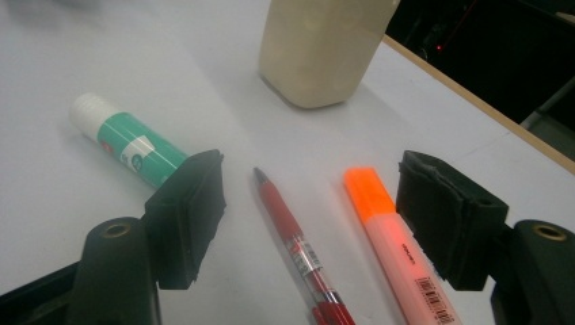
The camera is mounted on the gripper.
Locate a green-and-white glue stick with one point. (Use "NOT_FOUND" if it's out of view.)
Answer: (128, 142)
